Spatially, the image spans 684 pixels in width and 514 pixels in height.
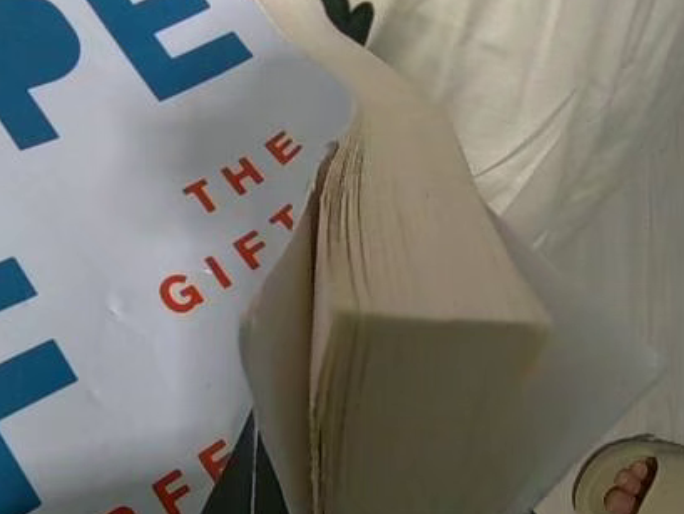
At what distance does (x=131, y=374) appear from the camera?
0.107 metres

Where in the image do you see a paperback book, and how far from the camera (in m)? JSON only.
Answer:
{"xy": [9, 292], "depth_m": 0.110}

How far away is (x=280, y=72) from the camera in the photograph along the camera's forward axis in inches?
5.54

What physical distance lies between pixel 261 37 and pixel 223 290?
58 millimetres

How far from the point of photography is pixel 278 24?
0.146 metres

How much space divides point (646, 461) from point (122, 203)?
0.695m

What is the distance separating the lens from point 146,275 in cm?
11.6

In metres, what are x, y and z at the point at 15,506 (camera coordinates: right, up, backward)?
(-0.049, -0.038, -0.096)

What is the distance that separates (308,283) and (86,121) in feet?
0.260

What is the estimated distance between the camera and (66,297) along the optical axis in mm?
112

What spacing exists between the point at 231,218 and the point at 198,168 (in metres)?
0.012

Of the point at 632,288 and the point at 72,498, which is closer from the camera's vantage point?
the point at 72,498

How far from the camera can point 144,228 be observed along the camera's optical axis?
120 mm

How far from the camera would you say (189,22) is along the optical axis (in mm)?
140

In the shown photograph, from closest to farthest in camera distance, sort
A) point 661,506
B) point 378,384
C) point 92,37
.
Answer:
point 378,384, point 92,37, point 661,506

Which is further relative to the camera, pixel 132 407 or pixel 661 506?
pixel 661 506

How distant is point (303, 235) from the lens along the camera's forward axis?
0.075 m

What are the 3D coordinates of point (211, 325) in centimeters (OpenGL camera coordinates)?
(-2.3, -1.2, -11.4)
